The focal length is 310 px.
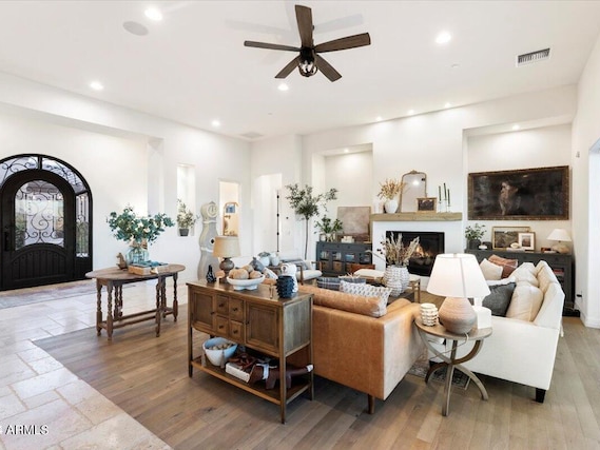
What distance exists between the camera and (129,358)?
324 centimetres

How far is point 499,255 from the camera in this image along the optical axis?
5.46 metres

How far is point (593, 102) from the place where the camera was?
376cm

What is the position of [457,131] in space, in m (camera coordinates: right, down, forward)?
(2.98, -1.78, 5.86)

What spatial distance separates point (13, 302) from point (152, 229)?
3306mm

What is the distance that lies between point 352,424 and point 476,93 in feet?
17.6

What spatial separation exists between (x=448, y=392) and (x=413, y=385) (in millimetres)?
448

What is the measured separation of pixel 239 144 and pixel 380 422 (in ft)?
24.5

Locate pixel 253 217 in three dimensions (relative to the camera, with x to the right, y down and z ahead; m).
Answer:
(-1.26, -0.20, 8.64)

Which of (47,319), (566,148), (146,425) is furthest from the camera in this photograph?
(566,148)

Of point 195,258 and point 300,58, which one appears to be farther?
point 195,258

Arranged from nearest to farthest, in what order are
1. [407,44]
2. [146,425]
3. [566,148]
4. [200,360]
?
[146,425] < [200,360] < [407,44] < [566,148]

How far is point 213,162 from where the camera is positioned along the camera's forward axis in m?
7.80

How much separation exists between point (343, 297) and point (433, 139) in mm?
4875

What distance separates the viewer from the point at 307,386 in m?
2.44

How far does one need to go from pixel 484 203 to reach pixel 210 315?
222 inches

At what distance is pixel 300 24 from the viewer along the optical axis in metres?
2.88

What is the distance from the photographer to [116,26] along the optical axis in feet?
11.7

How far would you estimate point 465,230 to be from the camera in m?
6.08

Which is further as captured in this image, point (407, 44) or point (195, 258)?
point (195, 258)

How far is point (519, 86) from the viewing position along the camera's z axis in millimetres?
4929

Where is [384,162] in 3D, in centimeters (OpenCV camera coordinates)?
(183, -134, 673)

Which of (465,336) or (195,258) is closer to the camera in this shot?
(465,336)
